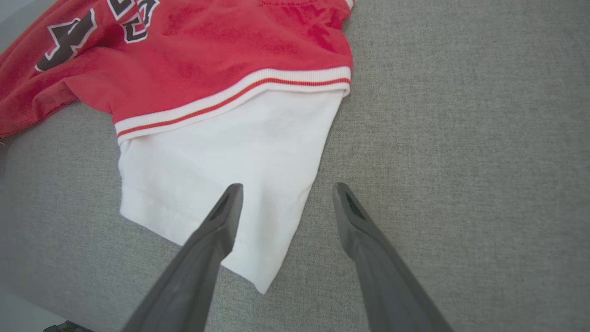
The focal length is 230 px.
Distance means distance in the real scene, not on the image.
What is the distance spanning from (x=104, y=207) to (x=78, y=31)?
0.477 ft

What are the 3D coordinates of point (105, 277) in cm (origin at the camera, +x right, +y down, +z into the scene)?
(-12.9, 7.8, 15.0)

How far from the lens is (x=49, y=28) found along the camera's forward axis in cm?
20.4

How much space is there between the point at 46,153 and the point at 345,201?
25.0 centimetres

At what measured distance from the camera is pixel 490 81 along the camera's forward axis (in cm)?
11.7

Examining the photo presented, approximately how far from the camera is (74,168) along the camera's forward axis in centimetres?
17.0

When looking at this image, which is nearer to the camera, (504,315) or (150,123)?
(504,315)

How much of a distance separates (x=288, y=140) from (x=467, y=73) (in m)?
0.105

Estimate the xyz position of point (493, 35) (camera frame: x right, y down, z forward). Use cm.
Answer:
(11.7, -7.5, 12.6)

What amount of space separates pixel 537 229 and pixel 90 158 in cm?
27.8

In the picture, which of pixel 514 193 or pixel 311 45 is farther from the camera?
pixel 311 45

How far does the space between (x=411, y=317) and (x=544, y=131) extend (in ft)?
0.393

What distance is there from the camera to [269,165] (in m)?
0.128

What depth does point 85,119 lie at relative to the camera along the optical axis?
0.179 meters

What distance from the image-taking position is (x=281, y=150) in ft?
0.419

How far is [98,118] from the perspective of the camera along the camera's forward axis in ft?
0.574

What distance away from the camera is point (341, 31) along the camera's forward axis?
14.8 cm

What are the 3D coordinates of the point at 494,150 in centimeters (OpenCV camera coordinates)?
(9.9, -0.7, 10.8)

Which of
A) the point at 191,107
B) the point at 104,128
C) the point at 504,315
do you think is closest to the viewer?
the point at 504,315

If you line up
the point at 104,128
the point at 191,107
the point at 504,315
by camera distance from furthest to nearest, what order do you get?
the point at 104,128 → the point at 191,107 → the point at 504,315

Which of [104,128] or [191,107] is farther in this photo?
[104,128]

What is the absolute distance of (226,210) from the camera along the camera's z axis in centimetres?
8.4

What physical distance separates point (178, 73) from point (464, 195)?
188mm
